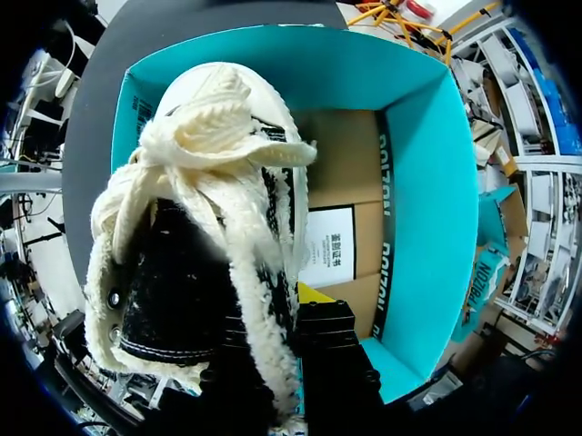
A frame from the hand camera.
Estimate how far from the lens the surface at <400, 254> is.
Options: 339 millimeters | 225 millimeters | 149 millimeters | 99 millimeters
225 millimeters
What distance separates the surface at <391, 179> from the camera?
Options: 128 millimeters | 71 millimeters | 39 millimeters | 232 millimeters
232 millimeters
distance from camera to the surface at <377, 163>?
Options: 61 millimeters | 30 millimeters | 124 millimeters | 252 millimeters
252 millimeters
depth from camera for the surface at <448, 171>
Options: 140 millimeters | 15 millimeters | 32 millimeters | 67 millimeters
140 millimeters
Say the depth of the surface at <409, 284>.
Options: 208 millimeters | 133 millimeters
208 millimeters
